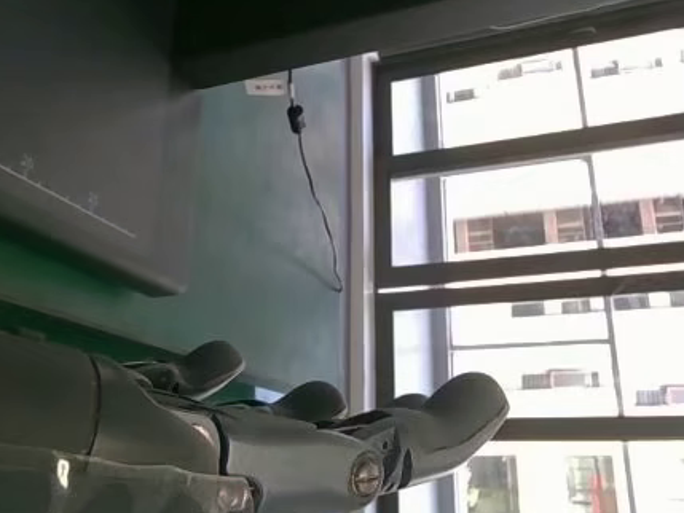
[INFO] point 399,290 z distance from camera: 3.0 m
[INFO] point-to-point distance point 530,212–point 464,317: 0.5 m
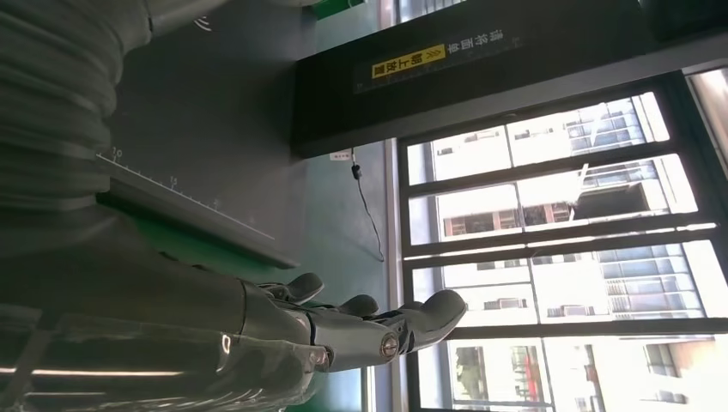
[INFO] point 445,266 z distance from camera: 2.9 m
[INFO] point-to-point distance point 263,275–point 633,98: 3.1 m
